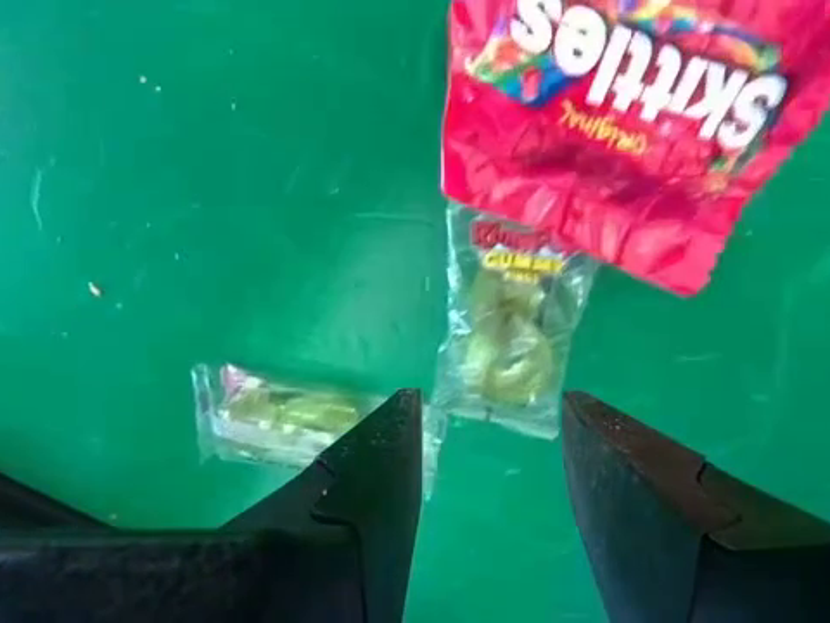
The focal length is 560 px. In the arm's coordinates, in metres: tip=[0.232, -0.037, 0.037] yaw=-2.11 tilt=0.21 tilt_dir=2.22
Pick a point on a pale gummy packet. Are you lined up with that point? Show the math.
Pale gummy packet: pixel (502, 329)
Where the gripper would land: (494, 310)
Offset right in the image ≈ 0.003 m
Offset up in the image ≈ -0.007 m
Image right, in the arm's axes = (cos(yaw), sin(yaw)) = (cos(-2.11), sin(-2.11)) = (-0.513, -0.858)
Image up, in the arm's axes = (-sin(yaw), cos(yaw)) = (0.858, -0.513)
Move = offset right × image right + offset up × image up = 0.003 × (-0.513, -0.858) + (-0.007) × (0.858, -0.513) = (-0.008, 0.001) m
New position = tip + move = (0.232, -0.037) + (-0.008, 0.001) = (0.224, -0.036) m
Distance to move = √((-0.008)² + 0.001²) = 0.008 m
Lined up (within 0.02 m)? 0.008 < 0.02, so yes
